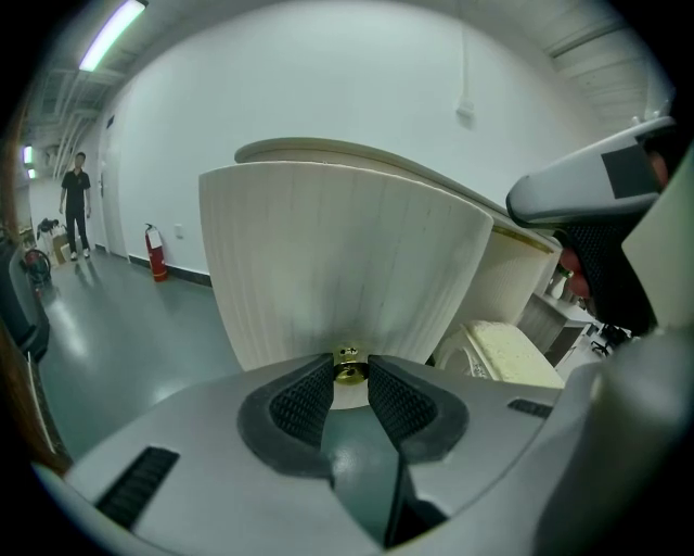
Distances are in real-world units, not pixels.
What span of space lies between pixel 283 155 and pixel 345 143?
0.09m

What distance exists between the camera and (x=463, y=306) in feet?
1.95

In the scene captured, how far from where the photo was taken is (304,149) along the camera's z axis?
18.5 centimetres

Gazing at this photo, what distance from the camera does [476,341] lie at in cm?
38.7

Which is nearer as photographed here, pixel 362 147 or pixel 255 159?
pixel 362 147

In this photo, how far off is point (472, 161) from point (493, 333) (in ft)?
2.82

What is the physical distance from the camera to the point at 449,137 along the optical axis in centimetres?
60.4

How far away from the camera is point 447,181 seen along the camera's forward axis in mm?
233

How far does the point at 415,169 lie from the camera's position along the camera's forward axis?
0.21 metres

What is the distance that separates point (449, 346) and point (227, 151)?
141.7 cm

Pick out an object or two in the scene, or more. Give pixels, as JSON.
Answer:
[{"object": "small brass knob", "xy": [348, 364]}, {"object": "person", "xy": [76, 201]}]

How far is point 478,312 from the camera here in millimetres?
541

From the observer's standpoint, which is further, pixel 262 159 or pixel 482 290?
pixel 482 290

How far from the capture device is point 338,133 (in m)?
0.64

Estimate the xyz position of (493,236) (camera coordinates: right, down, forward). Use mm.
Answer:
(548, -152, 492)

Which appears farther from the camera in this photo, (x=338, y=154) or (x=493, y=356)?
(x=493, y=356)

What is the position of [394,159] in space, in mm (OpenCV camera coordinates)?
(62, -163, 194)

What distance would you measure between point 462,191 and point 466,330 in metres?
0.41
